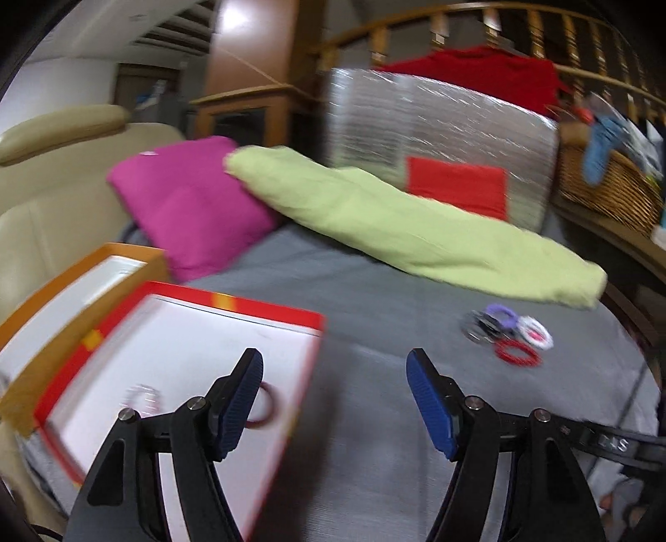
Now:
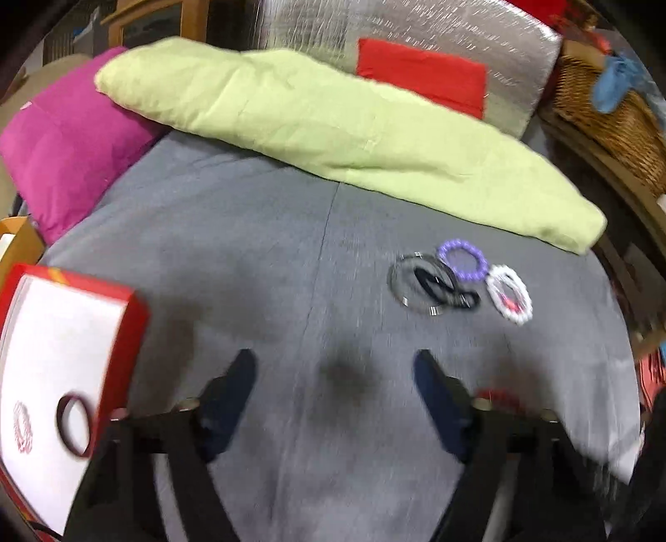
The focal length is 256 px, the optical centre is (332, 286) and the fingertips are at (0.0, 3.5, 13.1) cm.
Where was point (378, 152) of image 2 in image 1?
[444, 254]
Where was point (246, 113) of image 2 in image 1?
[361, 222]
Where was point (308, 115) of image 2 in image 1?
[399, 228]
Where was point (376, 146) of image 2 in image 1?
[443, 250]
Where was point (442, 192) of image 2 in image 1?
[486, 279]
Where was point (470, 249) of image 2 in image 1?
[507, 310]
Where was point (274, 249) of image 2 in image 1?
[394, 311]
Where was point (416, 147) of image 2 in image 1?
[466, 249]
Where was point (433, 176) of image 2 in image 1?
[480, 268]
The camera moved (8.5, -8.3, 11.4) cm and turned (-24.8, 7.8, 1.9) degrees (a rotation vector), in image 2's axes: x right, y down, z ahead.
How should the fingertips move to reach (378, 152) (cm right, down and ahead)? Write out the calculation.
Same point in image 1: (444, 254)
Lens distortion: too large to triangulate
Depth ≈ 26.1 cm
Right of the camera ≈ 5.3 cm
Down from the camera ≈ -15.3 cm
From the fingertips = (right, down, depth) − fingertips = (5.3, -15.3, 26.1) − (0.0, 3.5, 13.1) = (5.3, -18.8, 13.0) cm
Between the fingers? no
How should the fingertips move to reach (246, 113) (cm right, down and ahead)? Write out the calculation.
Same point in image 1: (361, 222)
Lens distortion: too large to triangulate
Depth ≈ 22.7 cm
Right of the camera ≈ -9.6 cm
Down from the camera ≈ -19.4 cm
From the fingertips = (right, down, depth) − fingertips = (-9.6, -19.4, 22.7) − (0.0, 3.5, 13.1) = (-9.6, -22.9, 9.6) cm
Between the fingers? no
